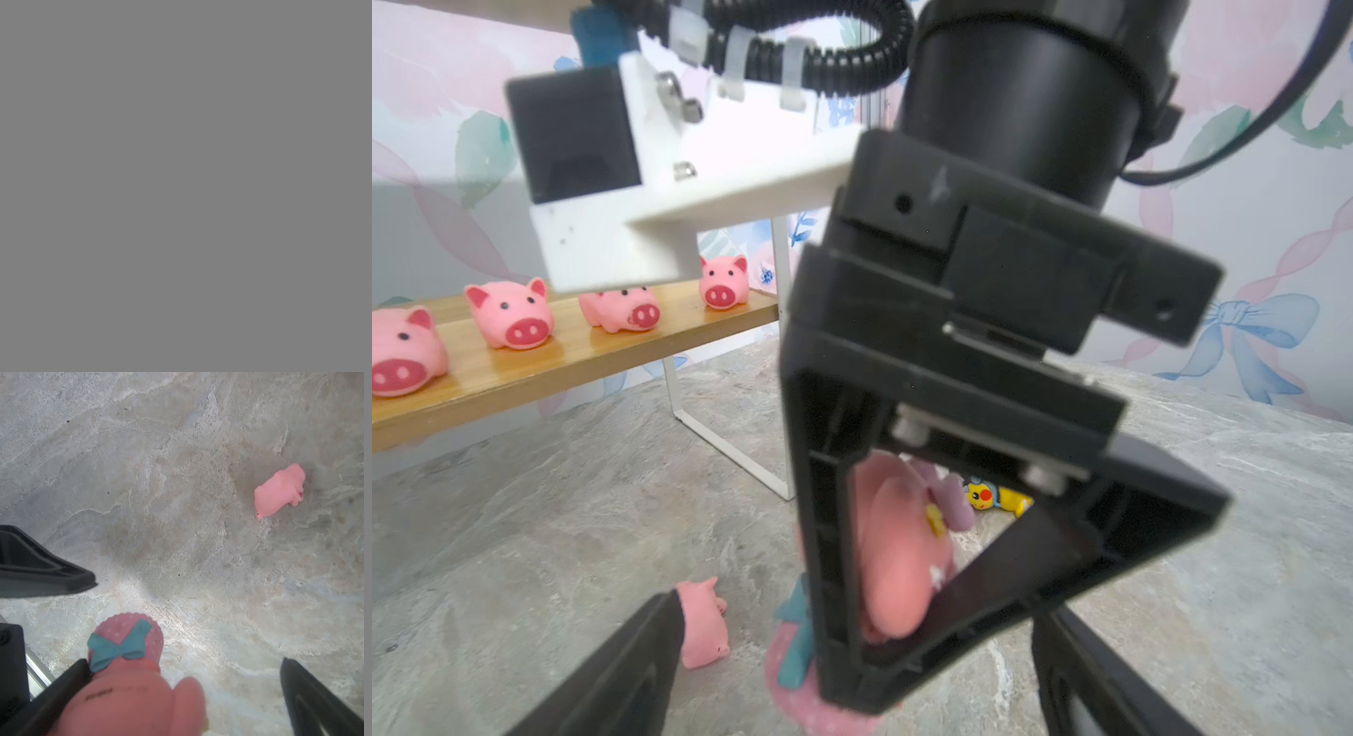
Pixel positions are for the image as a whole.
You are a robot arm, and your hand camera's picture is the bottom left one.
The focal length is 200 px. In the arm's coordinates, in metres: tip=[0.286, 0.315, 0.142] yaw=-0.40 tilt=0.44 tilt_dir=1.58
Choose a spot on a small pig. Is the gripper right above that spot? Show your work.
Small pig: pixel (280, 490)
Where the gripper would land: (190, 670)
Offset right in the picture: about 0.059 m
Offset up in the picture: about 0.096 m
Picture right, in the arm's axes = (cos(yaw), sin(yaw)) = (cos(-0.40), sin(-0.40)) = (0.921, -0.389)
Picture up, in the arm's axes = (-sin(yaw), cos(yaw)) = (0.389, 0.921)
Move = offset right * picture right + offset up * picture up = 0.059 * (0.921, -0.389) + 0.096 * (0.389, 0.921) = (0.092, 0.065) m
Goal = tip + move = (0.286, 0.315) + (0.092, 0.065) = (0.378, 0.380) m
Distance to move = sqrt(0.092^2 + 0.065^2) = 0.113 m
Lined up (within 0.02 m)? 0.113 >= 0.02, so no
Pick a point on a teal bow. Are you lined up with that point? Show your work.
Teal bow: pixel (135, 646)
Where the gripper would land: (190, 670)
Offset right in the picture: about -0.021 m
Offset up in the picture: about 0.014 m
Picture right, in the arm's axes = (cos(yaw), sin(yaw)) = (cos(-0.40), sin(-0.40)) = (0.921, -0.389)
Picture up, in the arm's axes = (-sin(yaw), cos(yaw)) = (0.389, 0.921)
Move = offset right * picture right + offset up * picture up = -0.021 * (0.921, -0.389) + 0.014 * (0.389, 0.921) = (-0.014, 0.021) m
Goal = tip + move = (0.286, 0.315) + (-0.014, 0.021) = (0.272, 0.336) m
Distance to move = sqrt((-0.014)^2 + 0.021^2) = 0.025 m
Lined up (within 0.02 m)? 0.025 >= 0.02, so no
